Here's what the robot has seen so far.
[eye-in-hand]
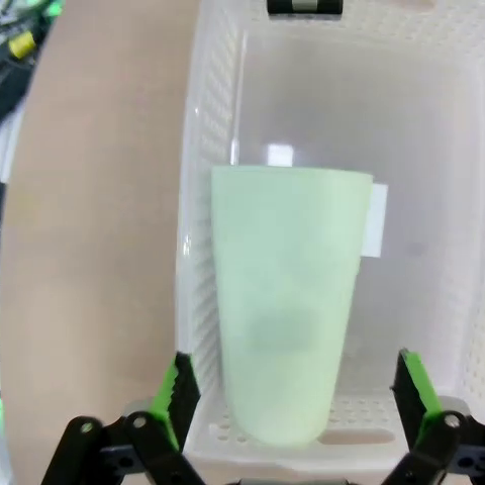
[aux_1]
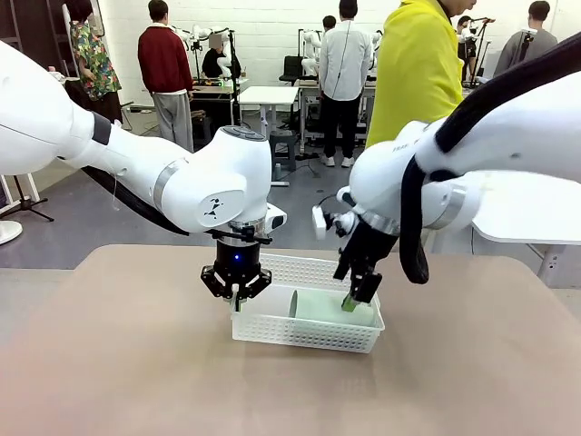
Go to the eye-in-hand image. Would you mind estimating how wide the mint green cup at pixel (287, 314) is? 67 mm
